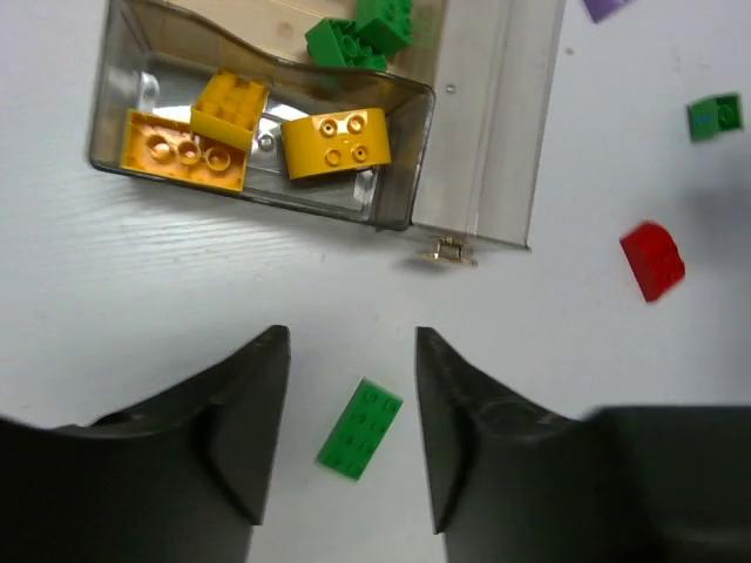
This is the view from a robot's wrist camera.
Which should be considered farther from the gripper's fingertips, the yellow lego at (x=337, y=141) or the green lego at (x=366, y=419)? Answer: The green lego.
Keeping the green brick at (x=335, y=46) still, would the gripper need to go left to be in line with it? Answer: Yes.
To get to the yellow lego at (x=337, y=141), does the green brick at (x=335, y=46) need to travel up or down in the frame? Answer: Down.
